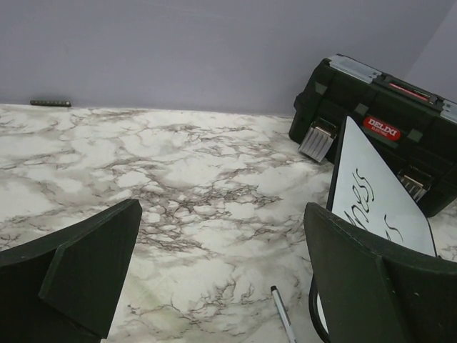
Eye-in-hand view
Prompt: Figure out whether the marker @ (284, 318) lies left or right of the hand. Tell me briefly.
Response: Right, that's it.

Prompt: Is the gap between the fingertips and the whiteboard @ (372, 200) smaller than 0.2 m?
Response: no

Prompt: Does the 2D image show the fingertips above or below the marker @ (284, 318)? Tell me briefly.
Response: The fingertips appear above the marker @ (284, 318) in the 2D image.

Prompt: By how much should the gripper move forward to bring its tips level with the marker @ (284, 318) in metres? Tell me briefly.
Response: 0.012 m.

